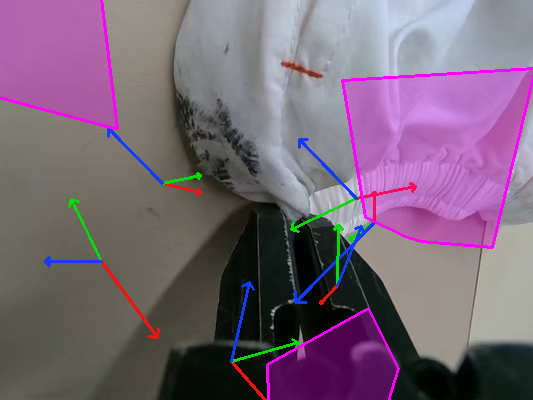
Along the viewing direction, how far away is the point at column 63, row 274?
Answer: 2.9 inches
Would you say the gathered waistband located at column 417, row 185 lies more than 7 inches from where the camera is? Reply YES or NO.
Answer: NO
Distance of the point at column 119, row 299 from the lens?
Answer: 3.2 inches
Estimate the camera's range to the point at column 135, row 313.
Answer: 3.3 inches
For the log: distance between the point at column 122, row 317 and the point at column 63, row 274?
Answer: 0.7 inches
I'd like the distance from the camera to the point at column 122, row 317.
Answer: 3.3 inches
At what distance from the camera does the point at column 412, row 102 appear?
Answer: 3.1 inches
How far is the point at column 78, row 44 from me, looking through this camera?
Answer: 2.6 inches
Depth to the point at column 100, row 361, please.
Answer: 3.2 inches
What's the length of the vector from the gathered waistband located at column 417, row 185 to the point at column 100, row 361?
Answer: 4.5 inches
